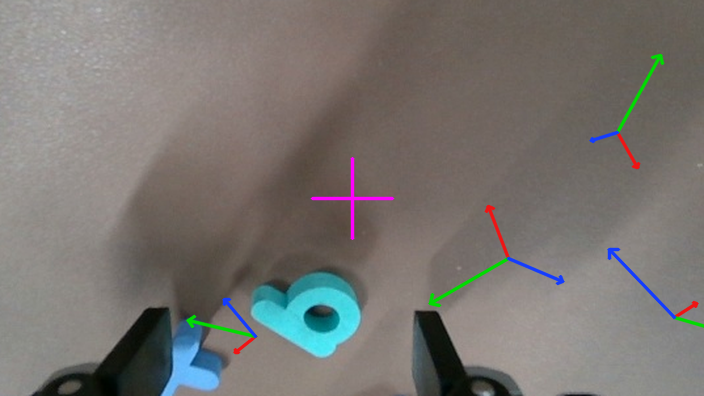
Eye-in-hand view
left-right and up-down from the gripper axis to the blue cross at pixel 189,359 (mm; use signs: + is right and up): [-34, -8]
